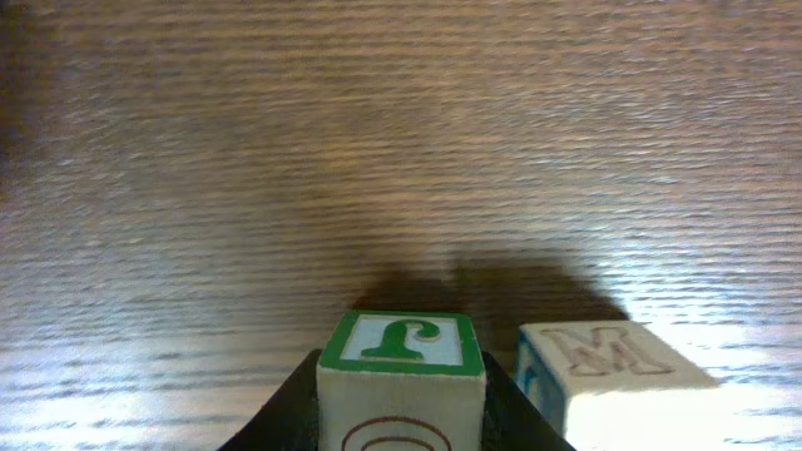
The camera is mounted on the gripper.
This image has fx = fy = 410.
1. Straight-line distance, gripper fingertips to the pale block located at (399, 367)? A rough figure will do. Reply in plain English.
The gap between the jaw tips and the pale block located at (399, 367) is about 2 cm.
